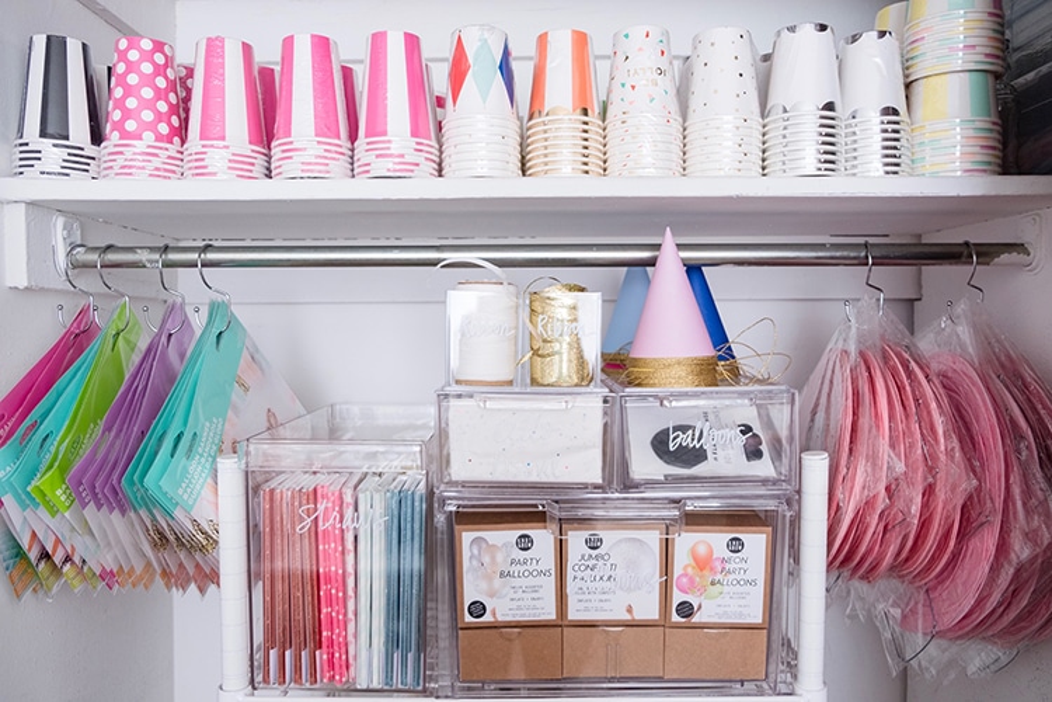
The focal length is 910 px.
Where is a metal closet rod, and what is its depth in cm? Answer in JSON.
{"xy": [544, 256], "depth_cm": 92.1}
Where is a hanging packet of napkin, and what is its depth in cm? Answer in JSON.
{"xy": [197, 442], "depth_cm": 82.6}
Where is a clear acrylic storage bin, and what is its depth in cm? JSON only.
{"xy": [613, 597], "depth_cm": 81.3}
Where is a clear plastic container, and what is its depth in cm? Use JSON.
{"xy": [342, 551], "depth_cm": 81.5}
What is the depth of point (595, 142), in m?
0.87
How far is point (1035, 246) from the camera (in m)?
0.91
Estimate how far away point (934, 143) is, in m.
0.86
